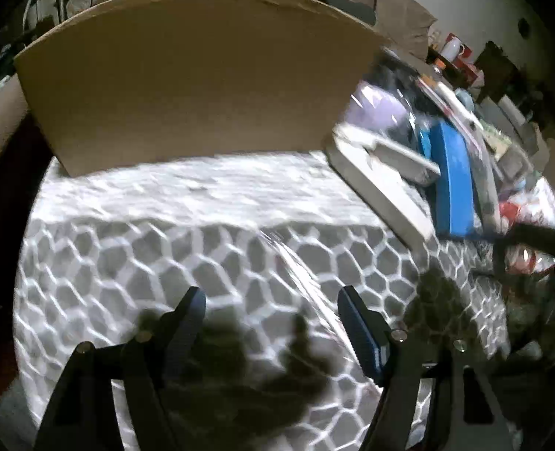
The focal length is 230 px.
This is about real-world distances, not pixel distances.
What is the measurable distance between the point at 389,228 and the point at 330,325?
0.126m

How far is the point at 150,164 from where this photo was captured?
7.31 inches

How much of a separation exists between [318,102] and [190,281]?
176mm

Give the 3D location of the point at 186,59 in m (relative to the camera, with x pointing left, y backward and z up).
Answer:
(0.057, -0.108, 0.106)

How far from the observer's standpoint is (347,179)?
0.770ft

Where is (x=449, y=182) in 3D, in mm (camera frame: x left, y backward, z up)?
(-224, -231, 57)

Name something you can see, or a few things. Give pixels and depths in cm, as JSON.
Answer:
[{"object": "long white box", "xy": [380, 184], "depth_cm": 21.2}, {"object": "thin flat strip", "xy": [303, 279], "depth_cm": 17.5}, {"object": "honeycomb-patterned cloth", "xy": [126, 250], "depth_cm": 14.8}, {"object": "blue box", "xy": [454, 180], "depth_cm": 23.2}, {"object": "cardboard box", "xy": [185, 81], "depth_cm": 12.3}]

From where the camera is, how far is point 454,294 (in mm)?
212

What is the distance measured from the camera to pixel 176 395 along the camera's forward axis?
0.112 meters

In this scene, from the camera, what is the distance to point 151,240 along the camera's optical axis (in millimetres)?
157

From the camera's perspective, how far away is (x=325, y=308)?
0.169 m

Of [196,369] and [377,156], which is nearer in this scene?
[196,369]

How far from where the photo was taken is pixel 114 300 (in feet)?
0.423

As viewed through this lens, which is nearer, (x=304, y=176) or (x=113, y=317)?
(x=113, y=317)

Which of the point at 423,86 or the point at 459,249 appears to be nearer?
the point at 459,249

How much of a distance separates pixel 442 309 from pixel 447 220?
0.365 feet

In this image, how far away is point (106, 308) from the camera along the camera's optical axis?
12.4 centimetres

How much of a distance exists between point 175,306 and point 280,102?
0.570 feet
